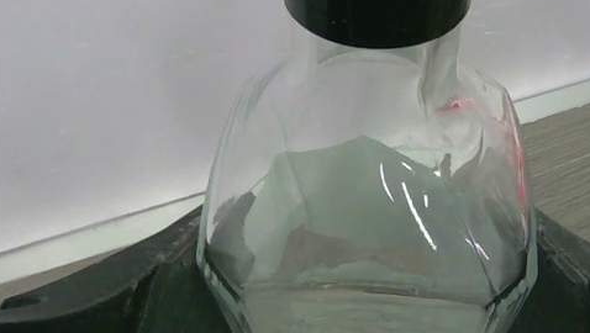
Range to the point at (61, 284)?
0.091 m
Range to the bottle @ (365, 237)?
0.090 m
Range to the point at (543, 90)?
0.392 m
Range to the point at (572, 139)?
0.352 m
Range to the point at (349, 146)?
0.089 m
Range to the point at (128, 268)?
0.097 m
